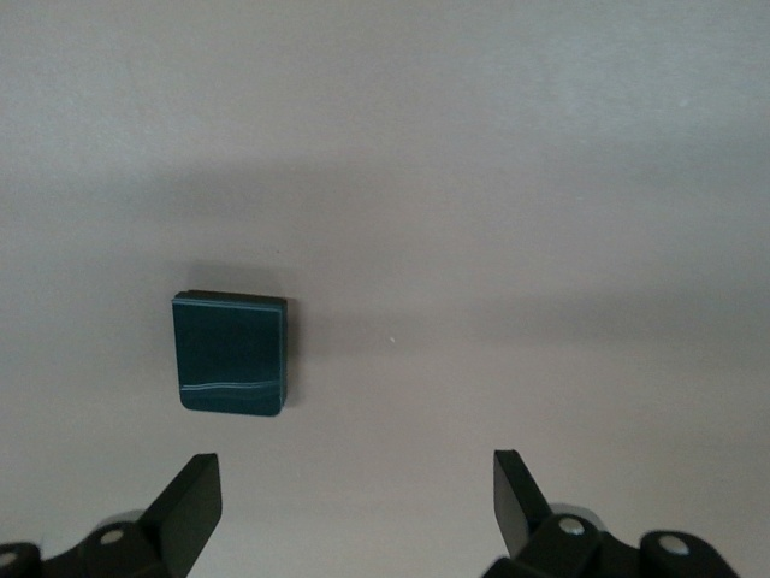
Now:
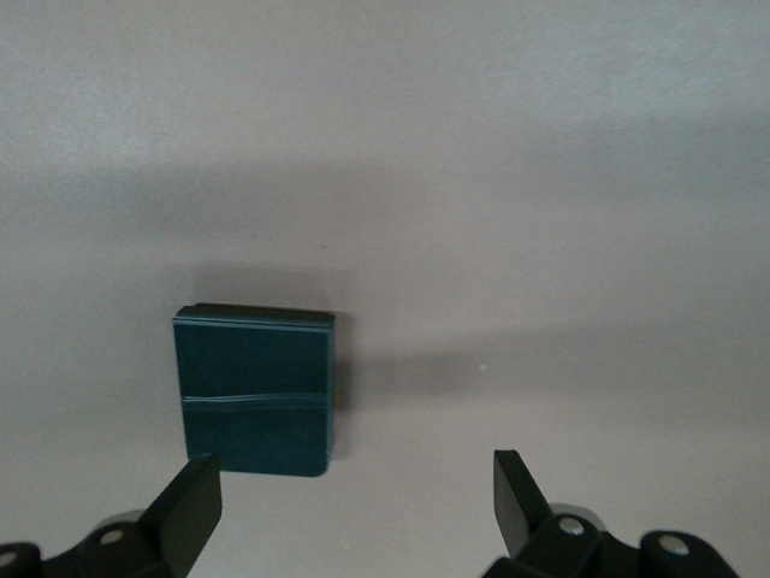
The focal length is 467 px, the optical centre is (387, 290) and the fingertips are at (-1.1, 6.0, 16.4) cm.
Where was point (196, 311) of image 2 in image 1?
[189, 295]
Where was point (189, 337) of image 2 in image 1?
[185, 314]
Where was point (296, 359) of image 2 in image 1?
[261, 331]
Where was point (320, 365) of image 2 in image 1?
[275, 336]
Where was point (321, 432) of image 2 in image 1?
[276, 384]
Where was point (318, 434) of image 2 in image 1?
[274, 385]
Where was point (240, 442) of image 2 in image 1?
[218, 390]
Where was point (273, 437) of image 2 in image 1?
[242, 387]
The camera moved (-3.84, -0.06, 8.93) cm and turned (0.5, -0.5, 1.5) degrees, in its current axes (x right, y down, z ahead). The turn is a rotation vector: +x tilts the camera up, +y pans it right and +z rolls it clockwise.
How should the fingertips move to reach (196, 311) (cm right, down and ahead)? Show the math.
Same point in image 1: (189, 295)
Lens distortion: small
Without the rotation = (189, 295) rotated by (-0.5, 0.5, -1.5) degrees = (194, 304)
Disparity in y = 304 - 311 = -7 px, too small to triangulate
Depth ~ 21.1 cm
Right of the camera = (x - centre x) * depth / focal length = (196 - 387) * 21.1 / 467 = -8.6 cm
Down from the camera = (y - centre y) * depth / focal length = (311 - 290) * 21.1 / 467 = 0.9 cm
From the fingertips = (right, down, depth) - fingertips = (-8.6, 0.9, 21.1) - (-1.1, 6.0, 16.4) = (-7.5, -5.1, 4.7) cm
Would the fingertips close on that exact spot? no
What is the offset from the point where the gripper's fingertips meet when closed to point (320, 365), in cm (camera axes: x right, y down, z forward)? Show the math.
Same point in image 1: (275, 336)
Lens distortion: small
Without the rotation = (275, 336) rotated by (-0.5, 0.5, -1.5) degrees = (280, 343)
Disparity in x = 280 - 320 = -40 px
Pixels from centre = 280 - 387 = -107 px
Depth = (focal length * move right - pixels from centre * move ahead) / disparity = (467 * (-3.84) - (-107) * 8.93) / (-40) = (-1793.28 - (-955.51)) / (-40) = -837.77 / (-40) = 20.9 cm
Right of the camera = (x - centre x) * depth / focal length = (320 - 387) * 20.9 / 467 = -3.0 cm
Down from the camera = (y - centre y) * depth / focal length = (365 - 290) * 20.9 / 467 = 3.4 cm
From the fingertips = (right, down, depth) - fingertips = (-3.0, 3.4, 20.9) - (-1.1, 6.0, 16.4) = (-1.9, -2.6, 4.5) cm
Would the fingertips close on that exact spot? no
